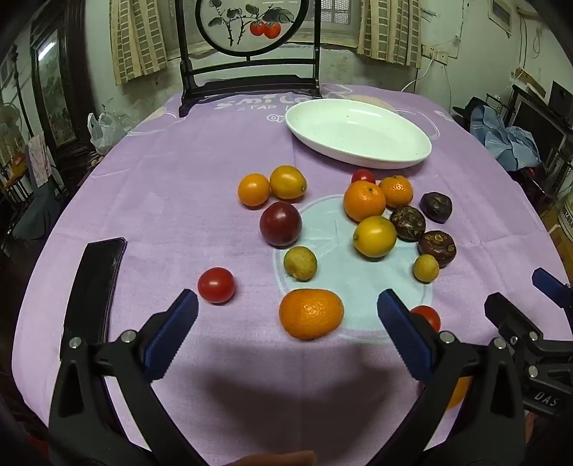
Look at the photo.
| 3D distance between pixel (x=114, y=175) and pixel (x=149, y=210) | 147 mm. |
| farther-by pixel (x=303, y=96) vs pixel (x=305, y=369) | 350 mm. |
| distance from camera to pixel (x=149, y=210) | 237 mm. |
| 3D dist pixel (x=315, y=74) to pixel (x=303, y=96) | 67 mm. |
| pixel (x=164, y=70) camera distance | 847 mm. |
